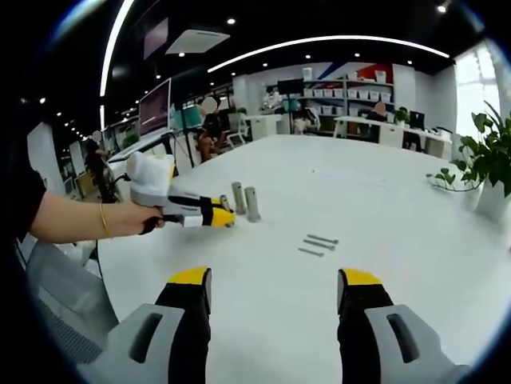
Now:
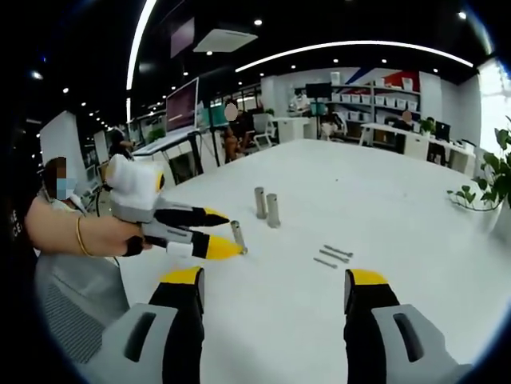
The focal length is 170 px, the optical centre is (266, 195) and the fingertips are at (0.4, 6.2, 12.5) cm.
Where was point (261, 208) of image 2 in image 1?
[239, 203]
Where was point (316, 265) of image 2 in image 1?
[301, 255]
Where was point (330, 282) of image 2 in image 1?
[317, 270]
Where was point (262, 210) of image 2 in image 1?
[240, 205]
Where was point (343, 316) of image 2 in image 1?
[336, 316]
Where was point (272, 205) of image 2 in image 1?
[251, 199]
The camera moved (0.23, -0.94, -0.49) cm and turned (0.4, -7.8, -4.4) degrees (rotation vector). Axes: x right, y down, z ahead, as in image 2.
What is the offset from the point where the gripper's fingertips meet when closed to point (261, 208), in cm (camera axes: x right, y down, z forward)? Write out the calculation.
In image 1: (239, 203)
Lens distortion: small
Corrected for the turn = (239, 203) rotated by (-0.4, 7.8, 4.4) degrees = (262, 203)
Disparity in y = 203 - 208 = -5 px, too small to triangulate
Estimated depth ≈ 34.7 cm
Right of the camera = (x - centre x) · depth / focal length = (261 - 266) · 34.7 / 170 = -1.0 cm
Down from the camera = (y - centre y) · depth / focal length = (208 - 195) · 34.7 / 170 = 2.7 cm
Offset = (right, down, depth) - fingertips = (-1.0, 2.7, 34.7) - (0.4, 6.2, 12.5) = (-1.4, -3.5, 22.2) cm
Between the fingers? no
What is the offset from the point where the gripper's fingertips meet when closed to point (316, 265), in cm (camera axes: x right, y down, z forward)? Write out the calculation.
In image 1: (301, 255)
Lens distortion: small
Corrected for the turn = (301, 255) rotated by (-0.4, 7.8, 4.4) degrees = (321, 262)
Disparity in x = 321 - 316 = 5 px, too small to triangulate
Estimated depth ≈ 23.2 cm
Right of the camera ≈ 7.5 cm
Down from the camera ≈ 10.5 cm
Offset = (right, down, depth) - fingertips = (7.5, 10.5, 23.2) - (0.4, 6.2, 12.5) = (7.1, 4.3, 10.7) cm
Between the fingers? no
